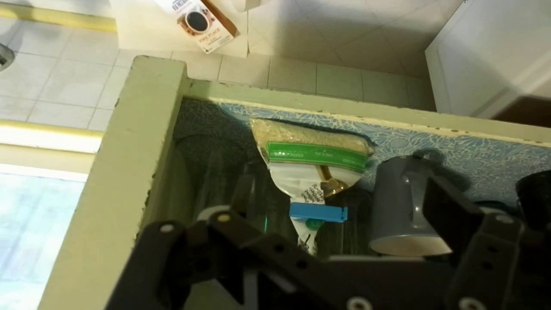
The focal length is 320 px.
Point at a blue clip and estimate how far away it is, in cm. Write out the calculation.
Position in the image: (324, 212)
Opposite edges: (289, 208), (347, 215)
Apparent size = √((347 - 289)² + (215 - 208)²) = 58 px
Physical size ≈ 5.7 cm
Distance = focal length · physical size / apparent size = 320 · 5.7 / 58 = 31.4 cm
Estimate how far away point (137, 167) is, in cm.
23.0
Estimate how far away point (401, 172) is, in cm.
35.3
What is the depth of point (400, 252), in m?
0.359
